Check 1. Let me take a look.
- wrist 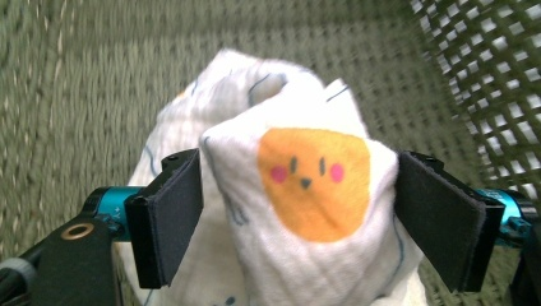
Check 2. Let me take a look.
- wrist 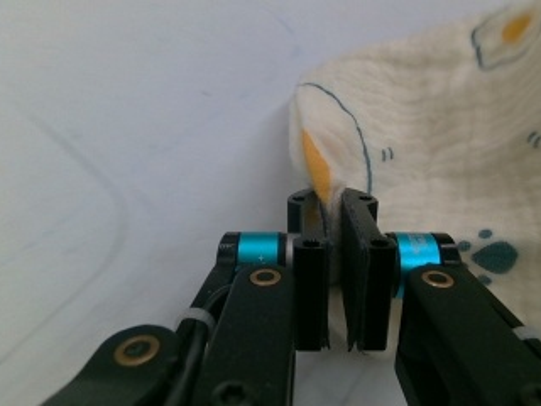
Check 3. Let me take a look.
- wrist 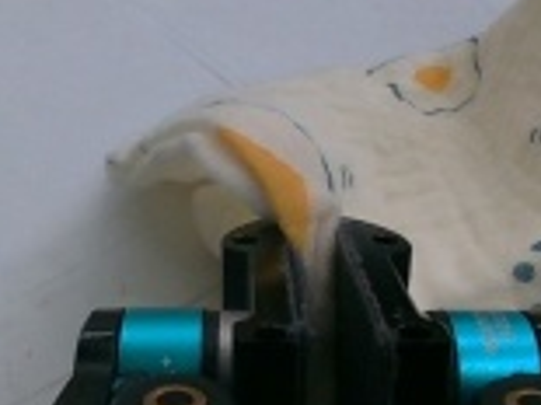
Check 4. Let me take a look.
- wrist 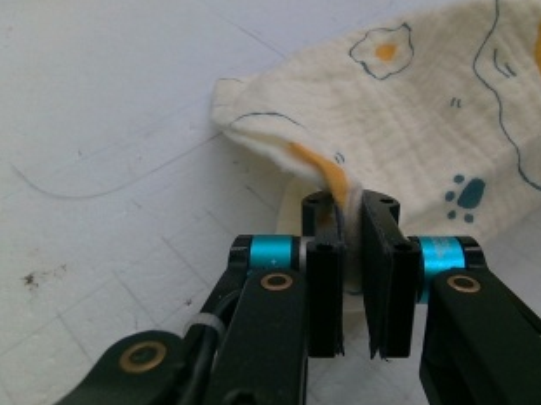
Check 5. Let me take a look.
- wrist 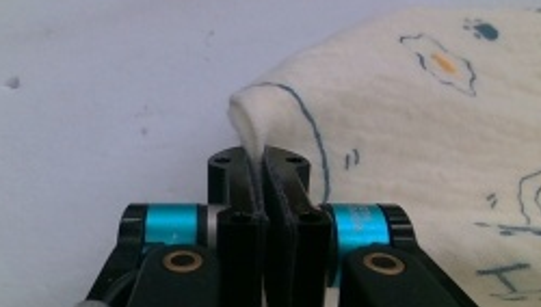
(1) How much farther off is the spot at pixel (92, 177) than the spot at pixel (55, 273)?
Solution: 0.022 m
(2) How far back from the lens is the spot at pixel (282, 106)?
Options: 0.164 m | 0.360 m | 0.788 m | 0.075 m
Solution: 0.164 m
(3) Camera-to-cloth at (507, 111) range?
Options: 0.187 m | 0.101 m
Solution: 0.187 m
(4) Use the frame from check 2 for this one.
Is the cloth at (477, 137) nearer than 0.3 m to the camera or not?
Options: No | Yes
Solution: Yes
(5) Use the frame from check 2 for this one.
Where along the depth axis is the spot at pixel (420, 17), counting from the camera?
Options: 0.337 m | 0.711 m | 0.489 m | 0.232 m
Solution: 0.232 m
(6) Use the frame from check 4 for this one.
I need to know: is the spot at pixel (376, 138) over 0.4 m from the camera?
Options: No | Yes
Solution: No
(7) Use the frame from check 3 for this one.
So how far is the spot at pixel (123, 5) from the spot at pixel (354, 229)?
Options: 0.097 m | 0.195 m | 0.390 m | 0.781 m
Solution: 0.195 m
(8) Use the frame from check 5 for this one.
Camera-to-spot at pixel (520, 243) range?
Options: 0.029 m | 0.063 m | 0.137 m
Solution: 0.137 m
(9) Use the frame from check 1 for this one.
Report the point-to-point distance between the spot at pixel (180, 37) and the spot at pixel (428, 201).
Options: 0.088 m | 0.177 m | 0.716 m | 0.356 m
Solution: 0.177 m
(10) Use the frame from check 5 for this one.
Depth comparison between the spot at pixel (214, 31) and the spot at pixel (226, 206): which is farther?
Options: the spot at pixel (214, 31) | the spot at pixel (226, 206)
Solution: the spot at pixel (214, 31)
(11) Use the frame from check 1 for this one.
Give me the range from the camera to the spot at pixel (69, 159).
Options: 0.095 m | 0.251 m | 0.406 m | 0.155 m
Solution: 0.155 m
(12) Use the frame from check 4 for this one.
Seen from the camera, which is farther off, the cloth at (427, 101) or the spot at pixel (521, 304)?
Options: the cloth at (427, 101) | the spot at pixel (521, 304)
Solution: the cloth at (427, 101)
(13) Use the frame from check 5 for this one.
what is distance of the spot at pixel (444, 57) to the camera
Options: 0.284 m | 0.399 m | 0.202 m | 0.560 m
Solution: 0.202 m
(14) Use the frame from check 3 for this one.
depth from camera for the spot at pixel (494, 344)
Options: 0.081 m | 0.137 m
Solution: 0.081 m
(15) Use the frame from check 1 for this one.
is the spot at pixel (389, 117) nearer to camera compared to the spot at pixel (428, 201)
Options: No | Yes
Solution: No
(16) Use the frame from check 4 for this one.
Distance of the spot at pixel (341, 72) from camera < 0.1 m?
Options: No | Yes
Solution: No
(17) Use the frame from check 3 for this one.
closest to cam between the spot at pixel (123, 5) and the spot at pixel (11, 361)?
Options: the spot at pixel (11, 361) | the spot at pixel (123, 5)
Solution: the spot at pixel (11, 361)
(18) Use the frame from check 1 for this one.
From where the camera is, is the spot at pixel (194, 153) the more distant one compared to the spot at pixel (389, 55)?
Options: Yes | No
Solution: No
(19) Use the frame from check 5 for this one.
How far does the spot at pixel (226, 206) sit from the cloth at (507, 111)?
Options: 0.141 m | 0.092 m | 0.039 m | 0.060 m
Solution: 0.141 m
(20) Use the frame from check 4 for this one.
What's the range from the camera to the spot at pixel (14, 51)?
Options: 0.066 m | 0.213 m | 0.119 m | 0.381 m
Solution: 0.213 m
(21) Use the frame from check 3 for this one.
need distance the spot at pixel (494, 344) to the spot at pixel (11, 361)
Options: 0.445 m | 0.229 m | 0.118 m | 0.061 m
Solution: 0.118 m
